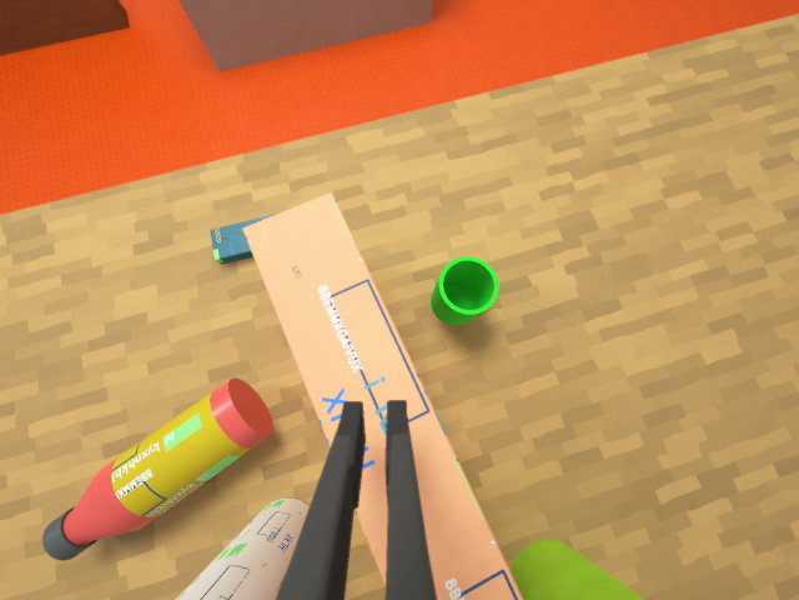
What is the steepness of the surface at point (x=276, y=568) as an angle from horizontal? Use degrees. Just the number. 90
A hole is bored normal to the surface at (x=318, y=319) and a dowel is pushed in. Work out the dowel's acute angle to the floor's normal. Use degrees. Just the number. 0
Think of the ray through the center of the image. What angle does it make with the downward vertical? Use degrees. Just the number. 12
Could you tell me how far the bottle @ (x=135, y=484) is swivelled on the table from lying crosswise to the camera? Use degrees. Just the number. 36
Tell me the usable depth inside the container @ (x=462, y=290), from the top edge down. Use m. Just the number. 0.056
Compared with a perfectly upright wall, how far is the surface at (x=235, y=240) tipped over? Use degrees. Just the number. 90
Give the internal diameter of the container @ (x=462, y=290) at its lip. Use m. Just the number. 0.037
